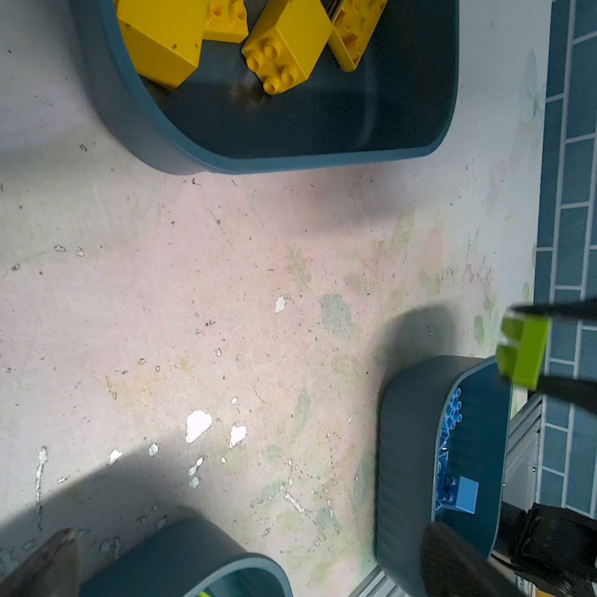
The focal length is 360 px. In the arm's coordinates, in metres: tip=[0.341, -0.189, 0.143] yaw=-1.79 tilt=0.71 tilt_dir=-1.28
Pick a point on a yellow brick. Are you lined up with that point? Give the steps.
Yellow brick: at (281, 49)
Where the gripper would land if lowered straight down: (102, 399)
Offset right in the image ≈ 0.100 m
Offset up in the image ≈ 0.186 m
Image right, in the arm's axes = (cos(yaw), sin(yaw)) = (cos(-1.79), sin(-1.79)) = (-0.217, -0.976)
Image up, in the arm's axes = (-sin(yaw), cos(yaw)) = (0.976, -0.217)
Move = offset right × image right + offset up × image up = 0.100 × (-0.217, -0.976) + 0.186 × (0.976, -0.217) = (0.160, -0.138) m
Target = tip + move = (0.341, -0.189) + (0.160, -0.138) = (0.501, -0.327) m
Length of the move = √(0.160² + (-0.138)²) = 0.211 m
Lined up (within 0.02 m)? 0.211 ≥ 0.02, so no
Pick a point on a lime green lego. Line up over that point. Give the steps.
Lime green lego: at (526, 333)
Where the gripper would land if lowered straight down: (102, 399)
Offset right in the image ≈ 0.156 m
Offset up in the image ≈ 0.039 m
Image right, in the arm's axes = (cos(yaw), sin(yaw)) = (cos(-1.79), sin(-1.79)) = (-0.217, -0.976)
Image up, in the arm's axes = (-sin(yaw), cos(yaw)) = (0.976, -0.217)
Move = offset right × image right + offset up × image up = 0.156 × (-0.217, -0.976) + 0.039 × (0.976, -0.217) = (0.004, -0.161) m
Target = tip + move = (0.341, -0.189) + (0.004, -0.161) = (0.345, -0.350) m
Length of the move = √(0.004² + (-0.161)²) = 0.161 m
Lined up to begin with (within 0.02 m)? 0.161 ≥ 0.02, so no
